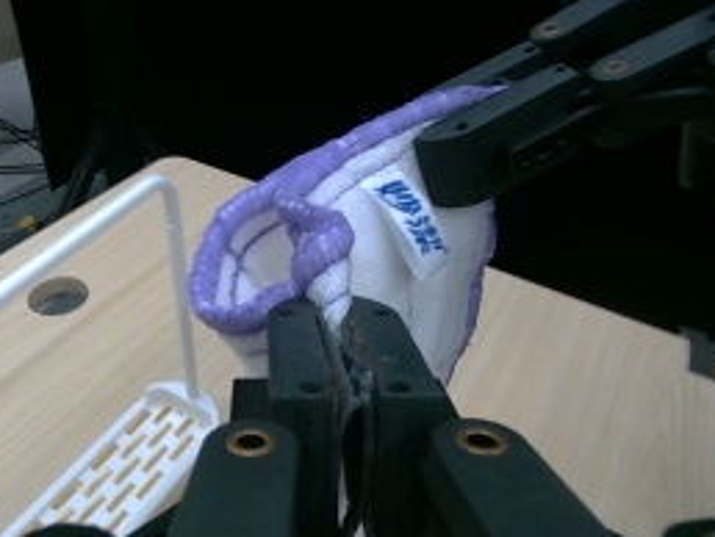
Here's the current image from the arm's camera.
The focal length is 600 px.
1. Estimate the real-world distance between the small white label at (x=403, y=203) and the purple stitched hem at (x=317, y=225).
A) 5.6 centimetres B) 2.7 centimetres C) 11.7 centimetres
B)
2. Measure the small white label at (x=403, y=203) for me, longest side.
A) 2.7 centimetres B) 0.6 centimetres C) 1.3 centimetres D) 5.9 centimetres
A)
